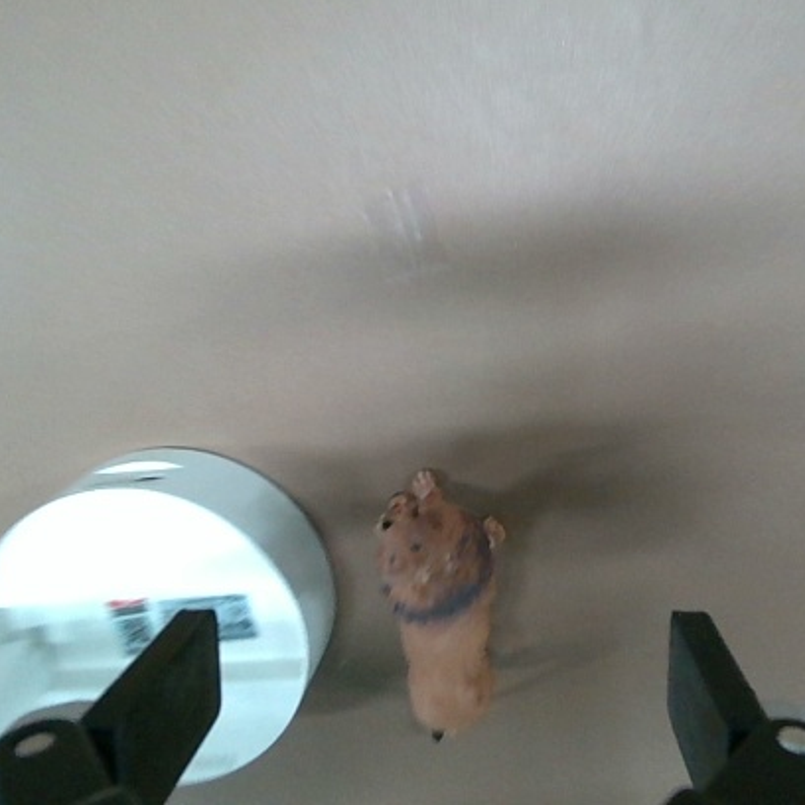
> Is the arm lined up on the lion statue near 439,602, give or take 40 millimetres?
yep
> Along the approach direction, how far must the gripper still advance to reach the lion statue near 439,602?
Approx. 45 millimetres.
